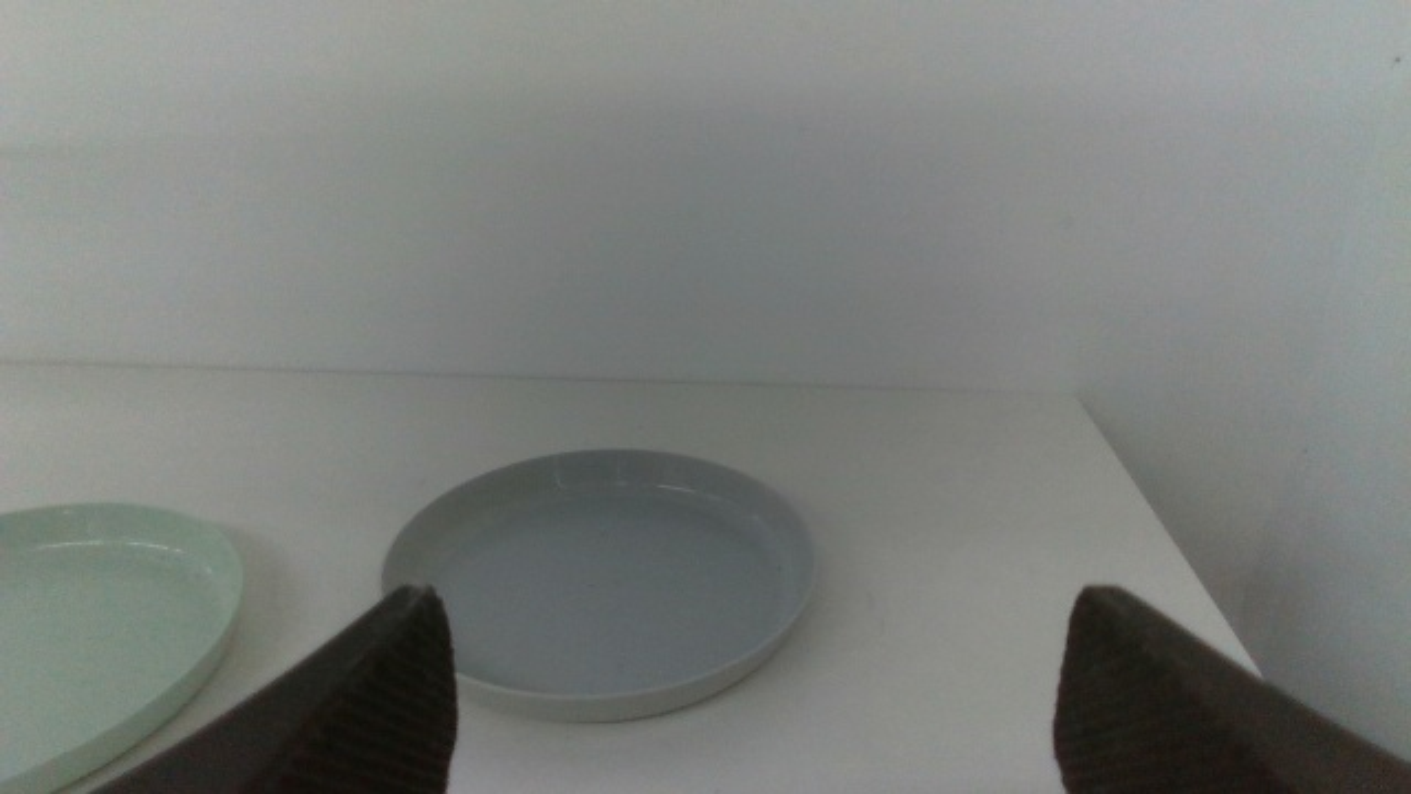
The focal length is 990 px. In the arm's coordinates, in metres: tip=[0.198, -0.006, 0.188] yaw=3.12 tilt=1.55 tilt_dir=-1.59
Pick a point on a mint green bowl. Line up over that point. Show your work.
Mint green bowl: at (120, 572)
Where the gripper would land: below the image
Error right in the image ≈ -0.263 m
Error up in the image ≈ 0.281 m
Image right, in the arm's axes = (cos(yaw), sin(yaw)) = (cos(3.12), sin(3.12)) = (-1.000, 0.022)
Image up, in the arm's axes = (-sin(yaw), cos(yaw)) = (-0.022, -1.000)
Move = error right · image right + error up · image up = -0.263 · (-1.000, 0.022) + 0.281 · (-0.022, -1.000) = (0.257, -0.287) m
Target = tip + move = (0.198, -0.006) + (0.257, -0.287) = (0.455, -0.293) m
Distance to move = √(0.257² + (-0.287)²) = 0.385 m
Lined up already (within 0.02 m)? 0.385 ≥ 0.02, so no
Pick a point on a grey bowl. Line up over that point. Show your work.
Grey bowl: at (614, 561)
Where the gripper would land: below the image
Error right in the image ≈ -0.048 m
Error up in the image ≈ 0.303 m
Image right, in the arm's axes = (cos(yaw), sin(yaw)) = (cos(3.12), sin(3.12)) = (-1.000, 0.022)
Image up, in the arm's axes = (-sin(yaw), cos(yaw)) = (-0.022, -1.000)
Move = error right · image right + error up · image up = -0.048 · (-1.000, 0.022) + 0.303 · (-0.022, -1.000) = (0.041, -0.304) m
Target = tip + move = (0.198, -0.006) + (0.041, -0.304) = (0.239, -0.310) m
Distance to move = √(0.041² + (-0.304)²) = 0.307 m
Lined up already (within 0.02 m)? 0.307 ≥ 0.02, so no
